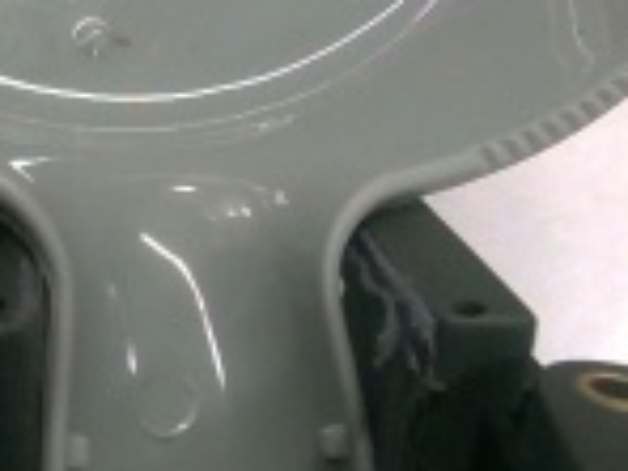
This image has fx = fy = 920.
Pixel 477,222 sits 8.5 in from the camera.
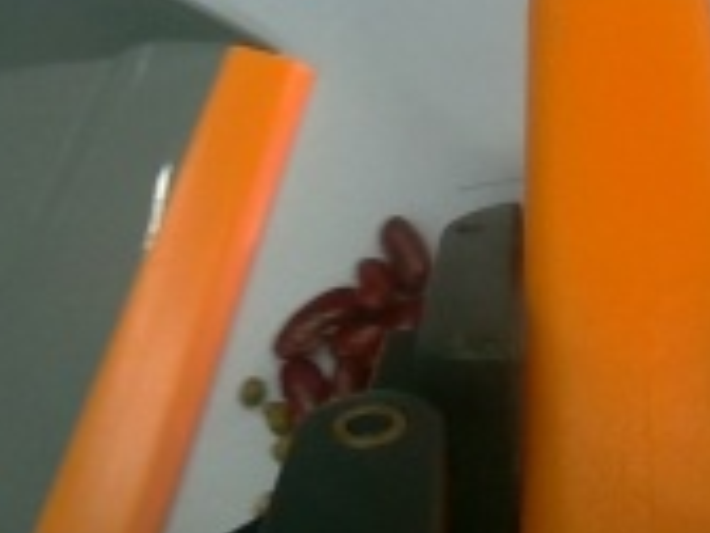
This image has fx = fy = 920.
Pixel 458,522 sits 3.1 in from the camera.
